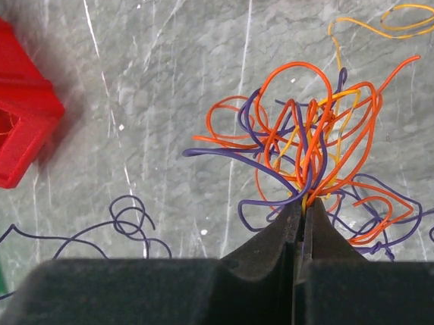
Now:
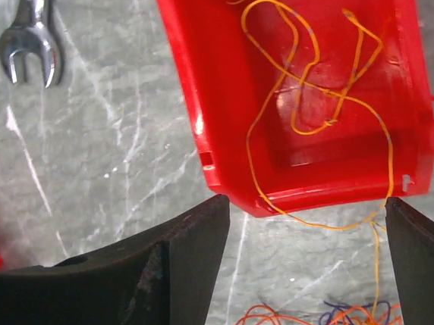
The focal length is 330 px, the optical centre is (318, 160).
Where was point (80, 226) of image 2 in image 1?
[118, 62]
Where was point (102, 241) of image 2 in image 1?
[134, 74]
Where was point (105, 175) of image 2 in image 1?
[138, 6]
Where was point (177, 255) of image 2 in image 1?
on the gripper
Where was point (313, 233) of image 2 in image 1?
[311, 22]
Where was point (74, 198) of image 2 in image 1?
[115, 35]
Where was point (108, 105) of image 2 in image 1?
out of view
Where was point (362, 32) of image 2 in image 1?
out of view
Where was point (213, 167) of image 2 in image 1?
out of view
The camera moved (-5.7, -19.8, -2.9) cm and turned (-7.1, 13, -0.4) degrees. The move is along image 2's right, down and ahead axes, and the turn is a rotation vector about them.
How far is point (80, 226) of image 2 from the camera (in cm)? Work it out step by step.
In image 1: (118, 62)
Lens distortion: small
Corrected for the turn = (118, 62) rotated by (7.1, -13, 0.4) degrees = (-18, -12)
Disparity in y = -12 - 226 = -238 px
Pixels from centre = -12 - 160 = -172 px
Depth = (focal length * move down - pixels from centre * move ahead) / disparity = (330 * (-19.8) - (-172) * (-2.9)) / (-238) = (-6534 - 498.8) / (-238) = -7032.8 / (-238) = 29.5 cm
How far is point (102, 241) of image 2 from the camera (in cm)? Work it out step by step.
In image 1: (134, 74)
Lens distortion: small
Corrected for the turn = (134, 74) rotated by (7.1, -13, 0.4) degrees = (8, 6)
Disparity in y = 6 - 241 = -235 px
Pixels from centre = 6 - 160 = -154 px
Depth = (focal length * move down - pixels from centre * move ahead) / disparity = (330 * (-19.8) - (-154) * (-2.9)) / (-235) = (-6534 - 446.6) / (-235) = -6980.6 / (-235) = 29.7 cm
